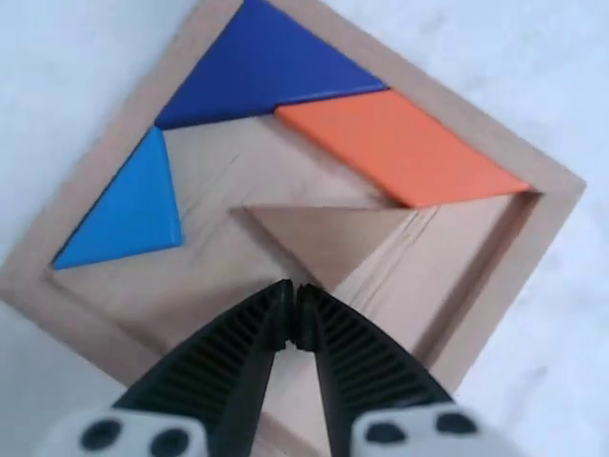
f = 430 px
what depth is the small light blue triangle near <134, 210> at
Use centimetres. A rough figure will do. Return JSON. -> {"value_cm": 12}
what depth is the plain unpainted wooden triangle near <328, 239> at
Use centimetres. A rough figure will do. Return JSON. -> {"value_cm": 12}
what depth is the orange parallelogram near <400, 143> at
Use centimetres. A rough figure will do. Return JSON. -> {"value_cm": 12}
